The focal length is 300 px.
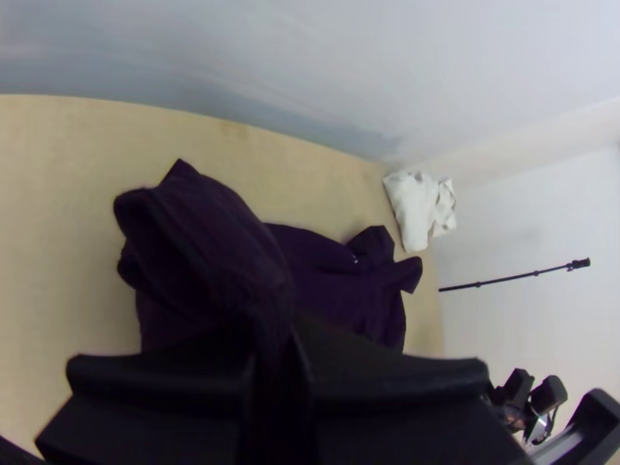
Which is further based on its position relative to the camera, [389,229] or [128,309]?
[389,229]

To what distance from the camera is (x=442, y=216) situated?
721 millimetres

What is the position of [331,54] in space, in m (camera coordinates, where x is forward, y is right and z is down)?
(0.417, 0.041, -0.285)

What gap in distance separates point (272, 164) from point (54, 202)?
0.880ft

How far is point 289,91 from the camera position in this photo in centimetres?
50.1

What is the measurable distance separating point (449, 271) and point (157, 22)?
205.7cm

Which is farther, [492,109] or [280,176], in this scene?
[492,109]

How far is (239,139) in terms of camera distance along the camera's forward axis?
34.9 cm

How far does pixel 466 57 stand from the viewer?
44.6 centimetres

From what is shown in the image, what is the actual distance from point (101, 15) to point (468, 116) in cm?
86.4

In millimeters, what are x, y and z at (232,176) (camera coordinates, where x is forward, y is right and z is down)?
(327, -88, -65)

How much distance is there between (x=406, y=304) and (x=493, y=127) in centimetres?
68.3

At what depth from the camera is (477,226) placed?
176.4 cm

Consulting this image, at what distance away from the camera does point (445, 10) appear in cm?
32.3

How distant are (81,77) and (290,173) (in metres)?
0.347

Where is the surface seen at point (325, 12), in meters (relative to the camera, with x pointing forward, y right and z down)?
(0.322, 0.031, -0.298)

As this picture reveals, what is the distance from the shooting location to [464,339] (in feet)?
5.702

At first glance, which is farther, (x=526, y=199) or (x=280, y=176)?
(x=526, y=199)

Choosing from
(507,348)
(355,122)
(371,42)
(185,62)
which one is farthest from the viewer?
(507,348)

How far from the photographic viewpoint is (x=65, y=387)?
14.8 centimetres

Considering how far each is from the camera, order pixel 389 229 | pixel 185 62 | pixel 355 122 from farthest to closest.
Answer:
pixel 355 122, pixel 389 229, pixel 185 62

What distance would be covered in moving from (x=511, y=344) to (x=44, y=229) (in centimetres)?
218.2

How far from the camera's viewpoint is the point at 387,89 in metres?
0.546
